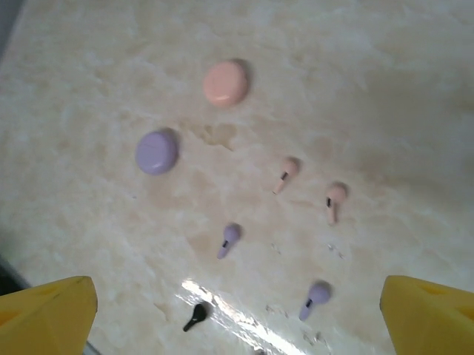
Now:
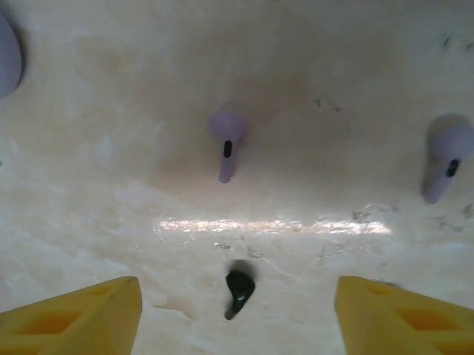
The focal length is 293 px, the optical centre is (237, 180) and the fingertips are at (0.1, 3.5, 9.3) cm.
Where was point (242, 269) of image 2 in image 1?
[204, 306]
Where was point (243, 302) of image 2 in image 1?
[194, 322]
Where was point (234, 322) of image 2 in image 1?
[185, 336]
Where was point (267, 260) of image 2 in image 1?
[218, 309]
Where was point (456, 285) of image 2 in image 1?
out of view
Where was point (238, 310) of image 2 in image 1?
[190, 327]
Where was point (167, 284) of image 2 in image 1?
[167, 295]
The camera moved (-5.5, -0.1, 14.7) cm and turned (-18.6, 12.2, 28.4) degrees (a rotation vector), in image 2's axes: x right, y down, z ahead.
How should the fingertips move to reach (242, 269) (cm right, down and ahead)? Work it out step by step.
Same point in image 1: (204, 306)
Lens distortion: small
Without the rotation = (204, 306) rotated by (18.6, -12.2, -28.4) degrees = (185, 224)
Disparity in x = 185 - 242 = -57 px
Pixels from centre = 185 - 237 = -52 px
Depth = (focal length * move right - pixels from centre * move ahead) / disparity = (293 * (-5.5) - (-52) * 14.7) / (-57) = (-1611.5 - (-764.4)) / (-57) = -847.1 / (-57) = 14.9 cm
Right of the camera = (x - centre x) * depth / focal length = (242 - 237) * 14.9 / 293 = 0.3 cm
Down from the camera = (y - centre y) * depth / focal length = (269 - 180) * 14.9 / 293 = 4.5 cm
From the fingertips = (right, down, depth) - fingertips = (0.3, 4.5, 14.9) - (0.1, 3.5, 9.3) = (0.2, 1.0, 5.6) cm
Would closing now pinch that exact spot? no
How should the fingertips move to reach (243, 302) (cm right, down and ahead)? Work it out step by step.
Same point in image 1: (194, 322)
Lens distortion: small
Without the rotation = (194, 322) rotated by (18.6, -12.2, -28.4) degrees = (184, 240)
Disparity in y = 240 - 302 = -62 px
Pixels from centre = 240 - 180 = 60 px
Depth = (focal length * move down - pixels from centre * move ahead) / disparity = (293 * (-0.1) - 60 * 14.7) / (-62) = (-29.3 - 882) / (-62) = -911.3 / (-62) = 14.7 cm
Right of the camera = (x - centre x) * depth / focal length = (243 - 237) * 14.7 / 293 = 0.3 cm
Down from the camera = (y - centre y) * depth / focal length = (302 - 180) * 14.7 / 293 = 6.1 cm
From the fingertips = (right, down, depth) - fingertips = (0.3, 6.1, 14.7) - (0.1, 3.5, 9.3) = (0.2, 2.6, 5.4) cm
Would closing now pinch that exact spot? no
